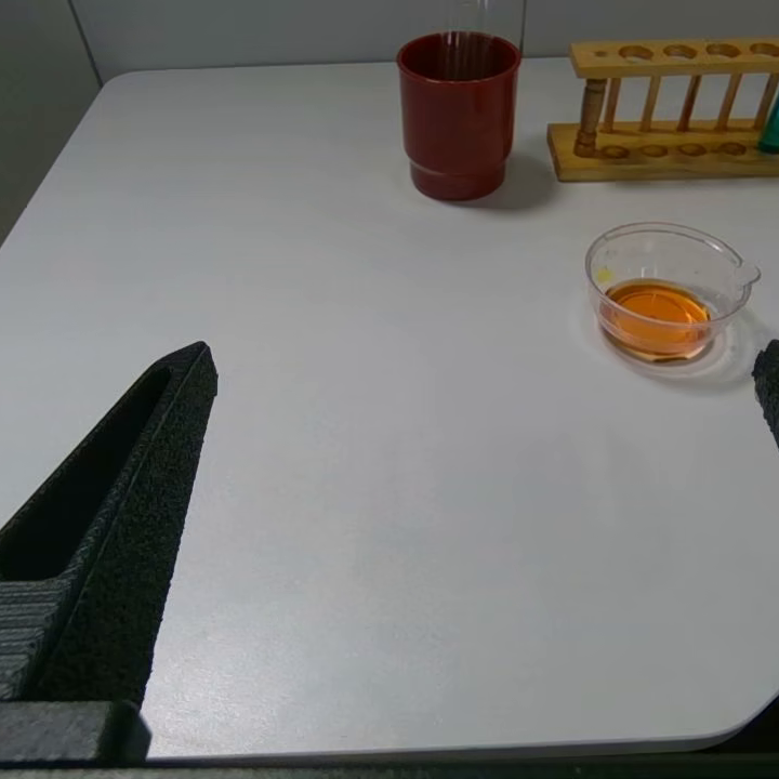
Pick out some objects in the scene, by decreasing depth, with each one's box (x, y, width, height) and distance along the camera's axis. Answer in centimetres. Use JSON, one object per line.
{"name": "dark red cup", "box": [396, 32, 124, 168], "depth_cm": 45.6}
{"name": "clear glass bowl", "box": [586, 222, 175, 140], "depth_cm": 41.6}

